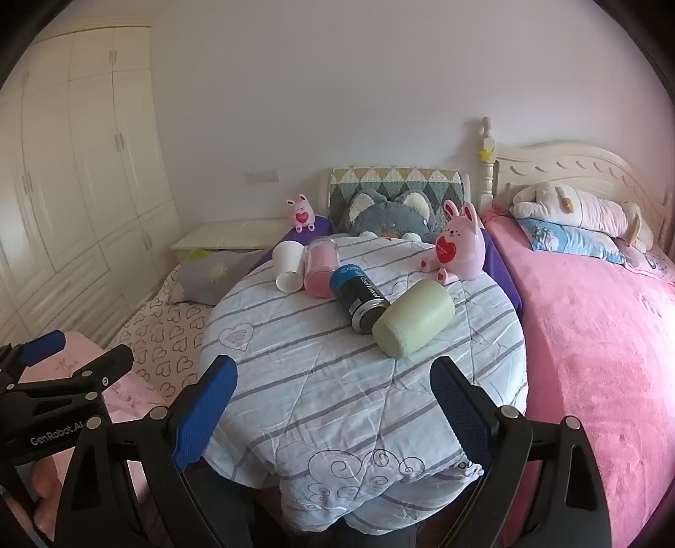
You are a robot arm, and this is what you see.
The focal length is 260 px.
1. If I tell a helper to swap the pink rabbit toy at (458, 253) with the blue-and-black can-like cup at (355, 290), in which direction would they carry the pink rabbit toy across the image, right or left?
left
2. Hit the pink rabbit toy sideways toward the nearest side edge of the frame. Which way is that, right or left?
right
